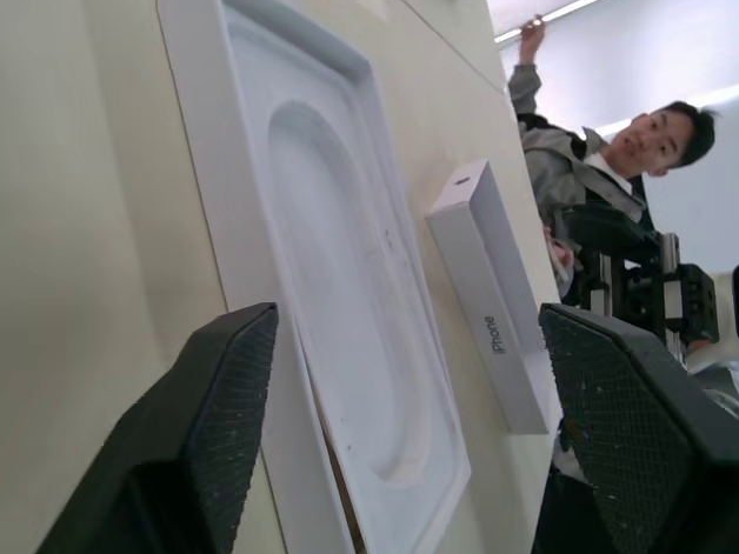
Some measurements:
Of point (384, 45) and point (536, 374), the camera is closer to point (384, 45).
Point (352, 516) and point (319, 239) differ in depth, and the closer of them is point (352, 516).
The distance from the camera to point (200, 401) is six centimetres.
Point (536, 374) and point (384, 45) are twenty-six centimetres apart.
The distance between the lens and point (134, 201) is eleven centimetres.
